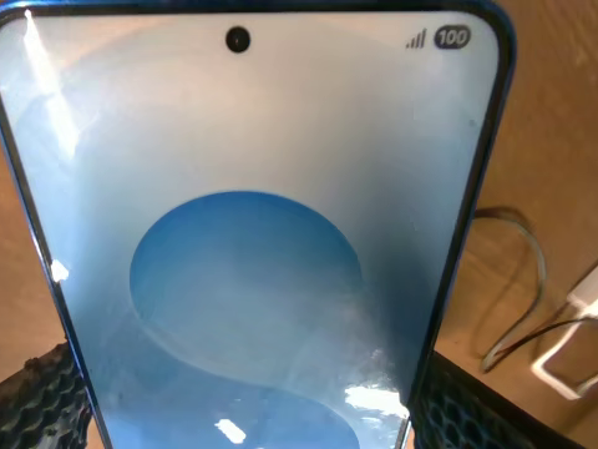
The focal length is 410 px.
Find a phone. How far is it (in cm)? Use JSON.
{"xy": [248, 142], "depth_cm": 6.3}
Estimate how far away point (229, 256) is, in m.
0.073
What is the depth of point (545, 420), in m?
0.660
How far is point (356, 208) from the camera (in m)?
0.067
